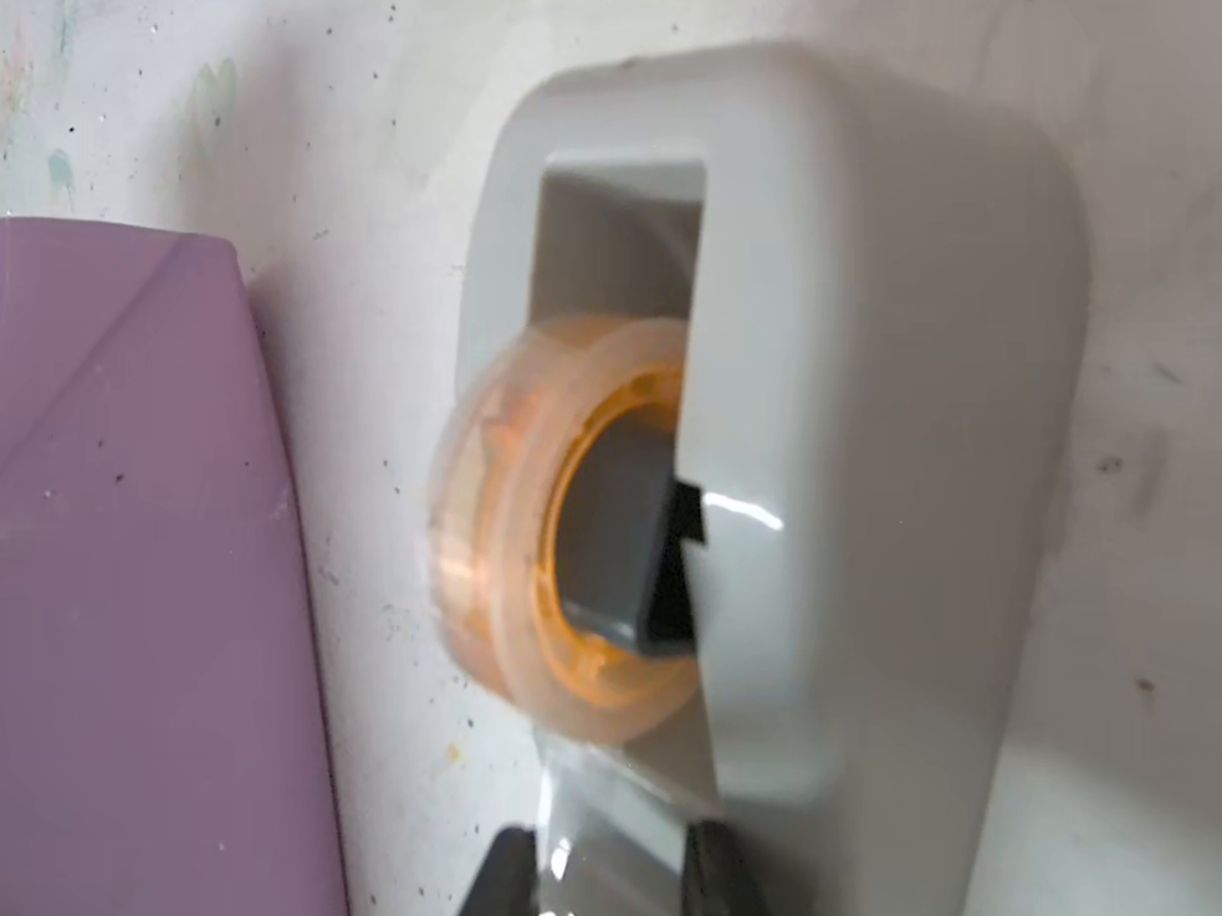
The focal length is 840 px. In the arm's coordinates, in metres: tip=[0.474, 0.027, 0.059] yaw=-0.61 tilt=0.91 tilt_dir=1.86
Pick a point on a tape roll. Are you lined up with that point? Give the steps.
Tape roll: at (583, 374)
Going straight down, the gripper lands at: (655, 843)
Offset right in the image ≈ 0.010 m (as if seen from straight overhead; perspective puts the point's pixel left of the landing spot)
Offset up in the image ≈ 0.052 m
Image right, in the arm's axes = (cos(yaw), sin(yaw)) = (cos(-0.61), sin(-0.61)) = (0.820, -0.573)
Image up, in the arm's axes = (-sin(yaw), cos(yaw)) = (0.573, 0.820)
Move = offset right · image right + offset up · image up = 0.010 · (0.820, -0.573) + 0.052 · (0.573, 0.820) = (0.038, 0.037) m
Goal = tip + move = (0.474, 0.027) + (0.038, 0.037) = (0.512, 0.064) m
Distance to move = √(0.038² + 0.037²) = 0.053 m
Lined up (within 0.02 m)? 0.053 ≥ 0.02, so no
